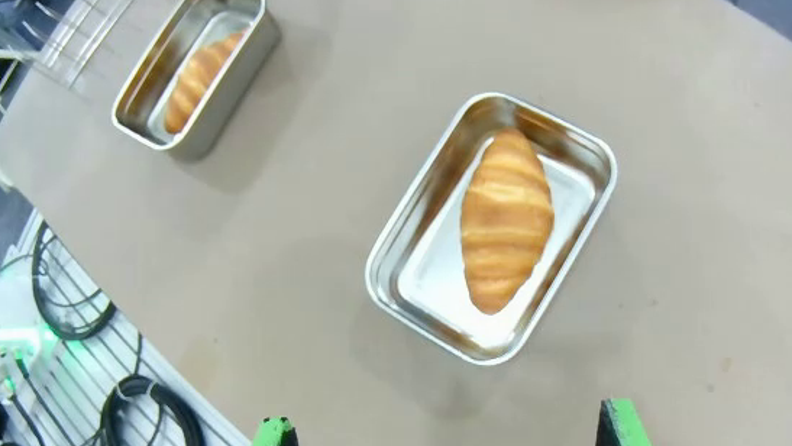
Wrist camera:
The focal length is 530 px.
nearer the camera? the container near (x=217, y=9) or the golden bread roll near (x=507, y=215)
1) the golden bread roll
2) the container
1
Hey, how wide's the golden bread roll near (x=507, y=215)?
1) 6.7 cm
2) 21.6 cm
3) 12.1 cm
1
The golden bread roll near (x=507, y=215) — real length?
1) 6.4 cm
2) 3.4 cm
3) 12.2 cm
3
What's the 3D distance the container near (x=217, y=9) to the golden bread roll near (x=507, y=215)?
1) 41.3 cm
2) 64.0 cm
1
